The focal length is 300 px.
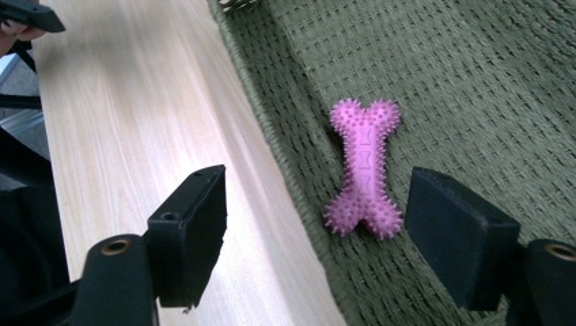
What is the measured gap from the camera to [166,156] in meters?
0.307

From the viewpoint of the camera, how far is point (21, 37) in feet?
1.097

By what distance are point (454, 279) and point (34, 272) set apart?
17.69 inches

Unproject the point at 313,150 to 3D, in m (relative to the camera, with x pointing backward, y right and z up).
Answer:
(-0.276, 0.024, 0.012)

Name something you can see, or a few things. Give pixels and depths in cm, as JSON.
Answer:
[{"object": "pink spiky bone toy", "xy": [364, 169], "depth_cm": 23.2}]

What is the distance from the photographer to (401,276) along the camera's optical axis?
0.750ft

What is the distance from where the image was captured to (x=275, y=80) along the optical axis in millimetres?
307

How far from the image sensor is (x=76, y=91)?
36.0 cm

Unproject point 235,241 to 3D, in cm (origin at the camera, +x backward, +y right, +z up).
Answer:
(-26.5, -4.6, -7.0)

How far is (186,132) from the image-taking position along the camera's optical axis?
0.312 metres

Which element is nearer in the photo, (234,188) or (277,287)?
(277,287)

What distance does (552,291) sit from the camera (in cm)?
5.3

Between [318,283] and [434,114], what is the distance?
0.589ft

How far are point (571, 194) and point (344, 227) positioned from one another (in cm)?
17.8

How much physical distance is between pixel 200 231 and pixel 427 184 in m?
0.068

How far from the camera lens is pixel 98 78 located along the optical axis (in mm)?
362

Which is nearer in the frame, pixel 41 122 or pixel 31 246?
pixel 31 246

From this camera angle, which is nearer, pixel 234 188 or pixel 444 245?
pixel 444 245
